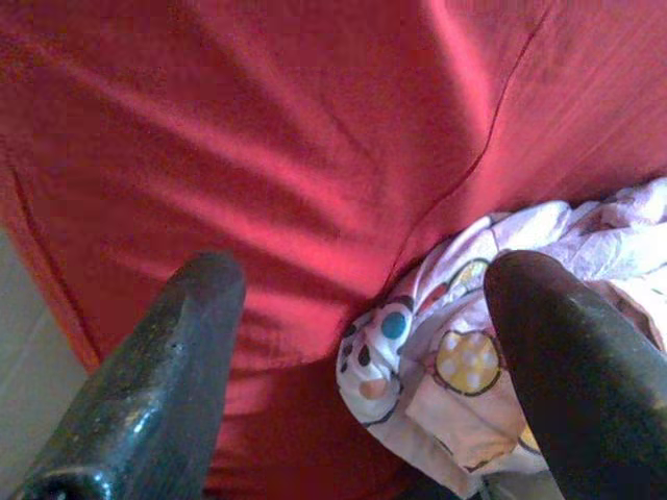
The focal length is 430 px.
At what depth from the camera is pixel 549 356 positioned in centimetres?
7.4

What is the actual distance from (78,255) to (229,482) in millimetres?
396

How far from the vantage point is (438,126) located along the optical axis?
0.228m

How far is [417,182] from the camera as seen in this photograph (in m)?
0.277

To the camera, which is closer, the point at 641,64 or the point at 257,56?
the point at 257,56

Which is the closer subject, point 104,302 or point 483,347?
point 104,302

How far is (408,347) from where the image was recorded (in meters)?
0.419

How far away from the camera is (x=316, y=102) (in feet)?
0.608

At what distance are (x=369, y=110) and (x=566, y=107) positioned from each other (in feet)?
0.639

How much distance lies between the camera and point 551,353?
73mm

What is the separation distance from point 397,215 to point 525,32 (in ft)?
0.470

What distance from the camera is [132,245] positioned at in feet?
0.709

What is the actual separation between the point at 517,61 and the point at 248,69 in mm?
150

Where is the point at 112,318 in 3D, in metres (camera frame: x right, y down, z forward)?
(-0.141, 0.044, 0.270)

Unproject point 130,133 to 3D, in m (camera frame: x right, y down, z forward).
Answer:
(-0.080, -0.047, 0.168)

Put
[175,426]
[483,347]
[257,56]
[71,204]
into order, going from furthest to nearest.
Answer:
[483,347]
[71,204]
[257,56]
[175,426]

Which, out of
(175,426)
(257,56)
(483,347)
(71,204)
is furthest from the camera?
(483,347)

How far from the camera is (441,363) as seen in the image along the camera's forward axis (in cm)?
40.3

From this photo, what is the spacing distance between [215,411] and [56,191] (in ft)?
0.512

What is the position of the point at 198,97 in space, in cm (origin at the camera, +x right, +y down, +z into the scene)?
(-5.2, -6.0, 16.4)

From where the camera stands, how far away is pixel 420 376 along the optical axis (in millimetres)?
414

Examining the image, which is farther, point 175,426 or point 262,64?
point 262,64

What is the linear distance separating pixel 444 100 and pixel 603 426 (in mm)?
184
